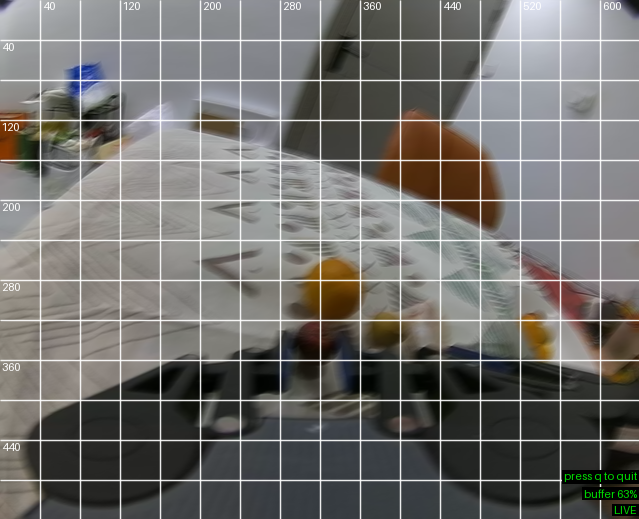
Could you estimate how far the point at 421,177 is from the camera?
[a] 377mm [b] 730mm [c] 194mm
[b] 730mm
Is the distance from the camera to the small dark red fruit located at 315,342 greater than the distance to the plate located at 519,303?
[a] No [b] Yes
[a] No
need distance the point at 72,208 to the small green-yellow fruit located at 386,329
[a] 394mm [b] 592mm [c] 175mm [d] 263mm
[d] 263mm
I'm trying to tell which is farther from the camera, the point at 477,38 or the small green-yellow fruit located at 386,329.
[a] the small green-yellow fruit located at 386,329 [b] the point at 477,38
[b] the point at 477,38
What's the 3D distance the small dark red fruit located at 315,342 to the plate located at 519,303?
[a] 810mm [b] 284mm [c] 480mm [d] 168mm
[b] 284mm
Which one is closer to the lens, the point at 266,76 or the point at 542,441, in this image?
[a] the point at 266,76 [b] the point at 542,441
[b] the point at 542,441
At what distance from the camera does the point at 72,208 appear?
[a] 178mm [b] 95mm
[a] 178mm
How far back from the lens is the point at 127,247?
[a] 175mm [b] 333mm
[a] 175mm
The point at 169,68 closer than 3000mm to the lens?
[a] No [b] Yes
[b] Yes
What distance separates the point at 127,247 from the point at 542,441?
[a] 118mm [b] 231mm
[b] 231mm
